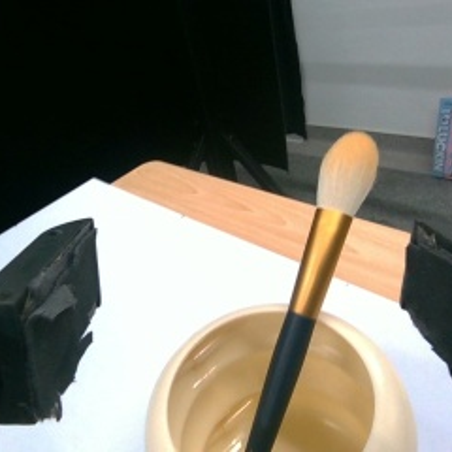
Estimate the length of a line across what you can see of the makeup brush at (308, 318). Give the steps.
True size ≈ 12.5 cm
Edge pixels: (280, 426), (358, 133)
Size in the image = √((358 − 280)² + (426 − 133)²) = 303 px
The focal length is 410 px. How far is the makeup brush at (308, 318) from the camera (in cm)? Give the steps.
Depth = focal length × true size ÷ size in the image = 410 × 12.5 ÷ 303 = 16.9 cm
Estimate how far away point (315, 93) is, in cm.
181.1
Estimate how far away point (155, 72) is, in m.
1.416
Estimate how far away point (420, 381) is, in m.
0.244
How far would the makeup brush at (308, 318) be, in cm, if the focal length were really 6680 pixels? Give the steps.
Depth = focal length × true size ÷ size in the image = 6680 × 12.5 ÷ 303 = 275.6 cm
